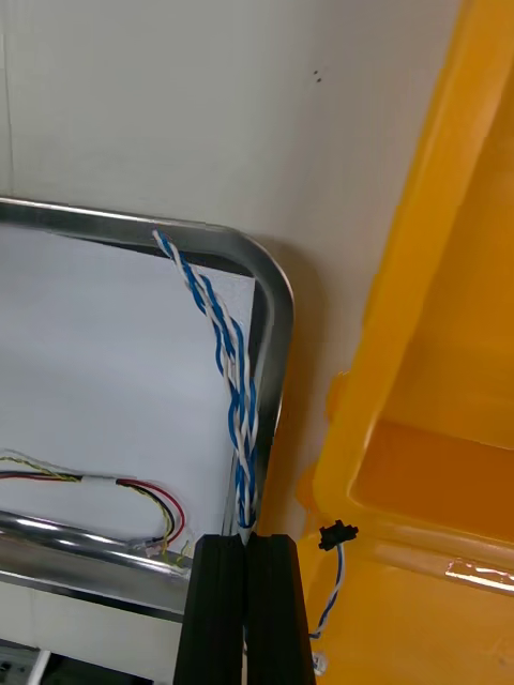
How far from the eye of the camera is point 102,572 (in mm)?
288

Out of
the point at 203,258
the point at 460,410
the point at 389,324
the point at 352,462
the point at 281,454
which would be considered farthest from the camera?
the point at 281,454

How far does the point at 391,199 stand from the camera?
7.50 inches

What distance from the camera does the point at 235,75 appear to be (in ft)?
0.59

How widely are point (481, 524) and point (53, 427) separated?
0.24m

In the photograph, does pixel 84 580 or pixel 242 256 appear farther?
pixel 84 580

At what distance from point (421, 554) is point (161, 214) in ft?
0.64

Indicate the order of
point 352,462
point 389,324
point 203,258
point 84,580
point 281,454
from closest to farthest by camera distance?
point 389,324, point 352,462, point 203,258, point 281,454, point 84,580

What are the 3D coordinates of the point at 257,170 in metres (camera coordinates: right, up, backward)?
(0.004, 0.079, -0.194)

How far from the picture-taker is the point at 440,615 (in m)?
0.28

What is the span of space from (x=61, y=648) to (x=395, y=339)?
1.348 feet

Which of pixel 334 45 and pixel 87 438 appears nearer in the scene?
pixel 334 45

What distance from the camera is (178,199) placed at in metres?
0.20

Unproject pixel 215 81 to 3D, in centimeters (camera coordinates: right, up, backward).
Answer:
(-1.4, 11.3, -18.2)

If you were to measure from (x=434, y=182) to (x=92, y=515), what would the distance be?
28.8 cm

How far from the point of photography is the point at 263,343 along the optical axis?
0.638ft

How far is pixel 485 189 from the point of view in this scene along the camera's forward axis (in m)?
0.18

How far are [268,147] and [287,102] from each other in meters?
0.02

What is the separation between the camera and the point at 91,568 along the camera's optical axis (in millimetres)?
290

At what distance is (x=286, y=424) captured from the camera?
24.3 centimetres

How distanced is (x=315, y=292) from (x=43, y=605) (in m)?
0.35

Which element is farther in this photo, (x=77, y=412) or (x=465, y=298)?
(x=77, y=412)

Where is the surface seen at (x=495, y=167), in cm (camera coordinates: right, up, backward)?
(10.6, 7.5, -17.8)
